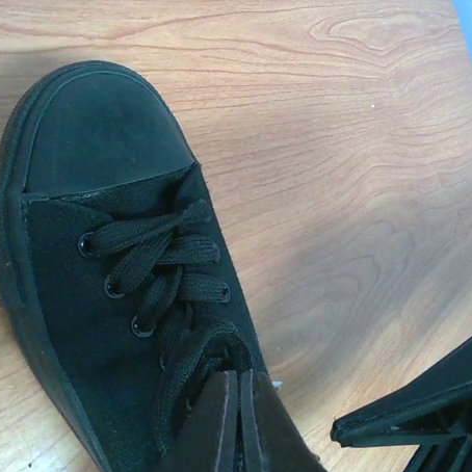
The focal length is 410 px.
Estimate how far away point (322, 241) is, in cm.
27.4
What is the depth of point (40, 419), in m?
0.154
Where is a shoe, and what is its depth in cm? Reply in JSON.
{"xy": [120, 290], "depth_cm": 14.0}
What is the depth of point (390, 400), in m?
0.163
